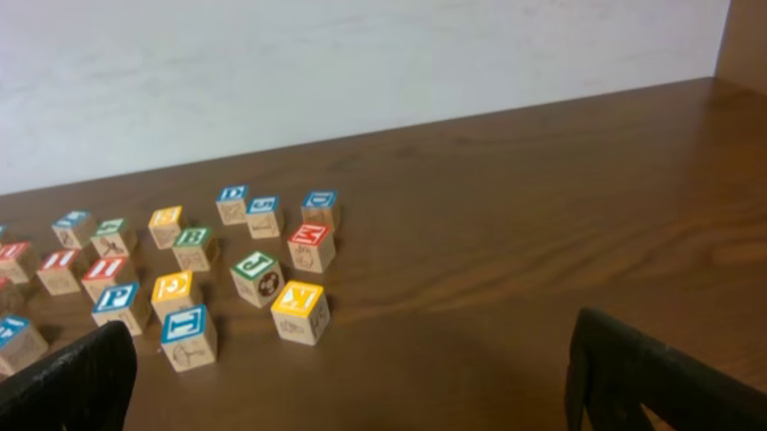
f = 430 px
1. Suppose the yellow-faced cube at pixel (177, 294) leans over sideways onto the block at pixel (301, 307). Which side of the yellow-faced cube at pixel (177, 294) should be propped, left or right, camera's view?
right
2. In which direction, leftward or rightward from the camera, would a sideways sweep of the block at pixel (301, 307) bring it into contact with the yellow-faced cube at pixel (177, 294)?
leftward
